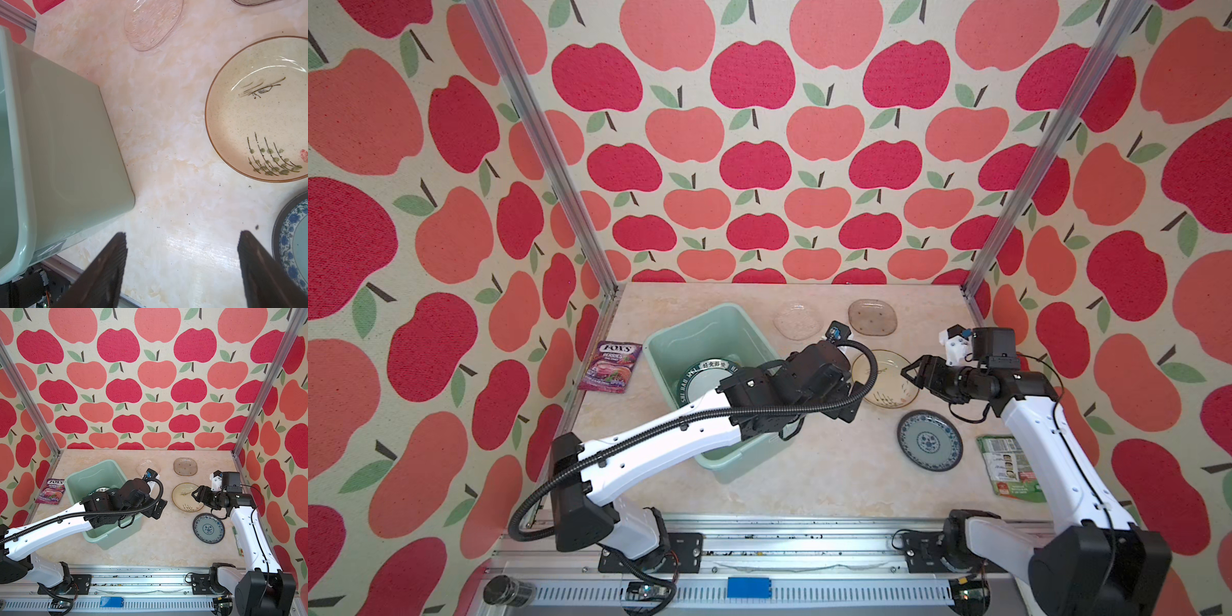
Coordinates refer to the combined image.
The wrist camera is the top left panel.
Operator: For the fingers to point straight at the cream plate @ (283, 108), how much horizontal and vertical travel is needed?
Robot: Right: 14.6 centimetres, up: 0.4 centimetres.
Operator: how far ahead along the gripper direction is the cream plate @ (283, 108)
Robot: About 18.5 centimetres.
